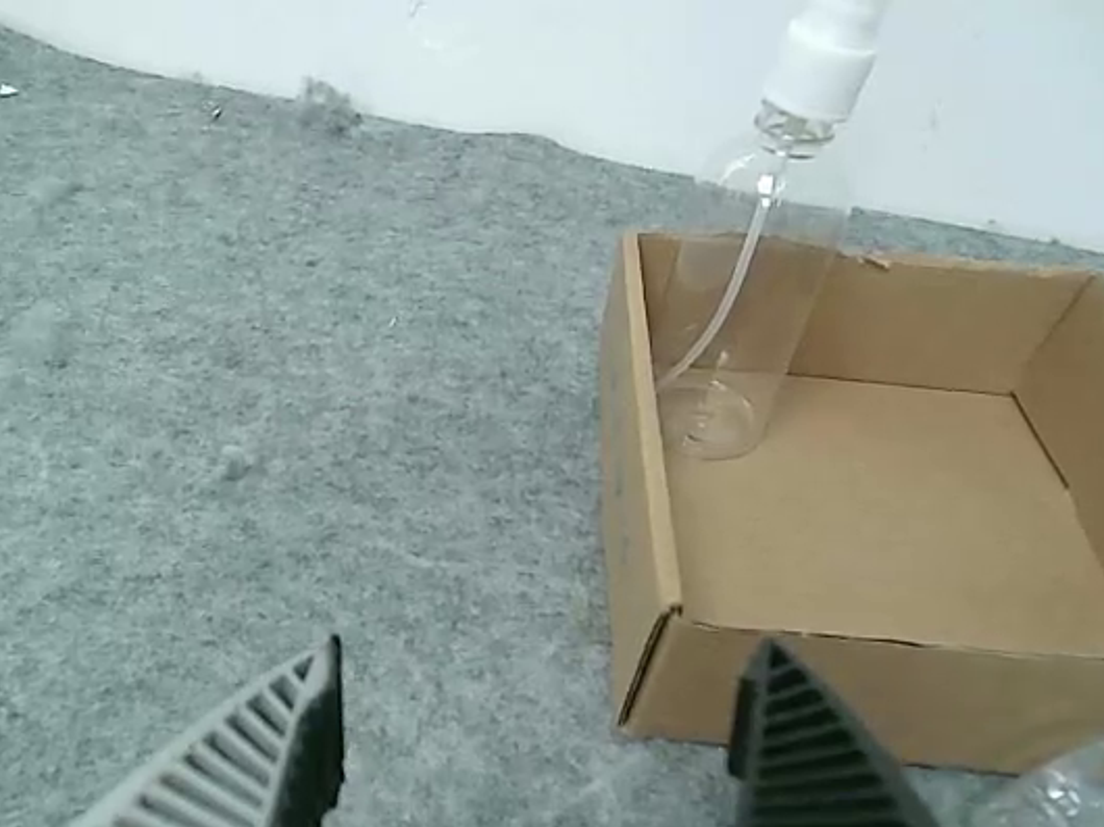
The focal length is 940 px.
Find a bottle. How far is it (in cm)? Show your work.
Position in the image: (773, 192)
Endpoints: (699, 198), (837, 244)
Apparent size = √((837 - 699)² + (244 - 198)²) = 145 px
Real size ≈ 4.0 cm
Depth = focal length · real size / apparent size = 940 · 4.0 / 145 = 25.9 cm
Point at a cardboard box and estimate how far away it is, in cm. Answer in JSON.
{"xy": [917, 530], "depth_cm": 28.4}
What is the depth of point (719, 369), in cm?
28.5
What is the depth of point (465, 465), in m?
0.285
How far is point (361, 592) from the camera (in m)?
0.246
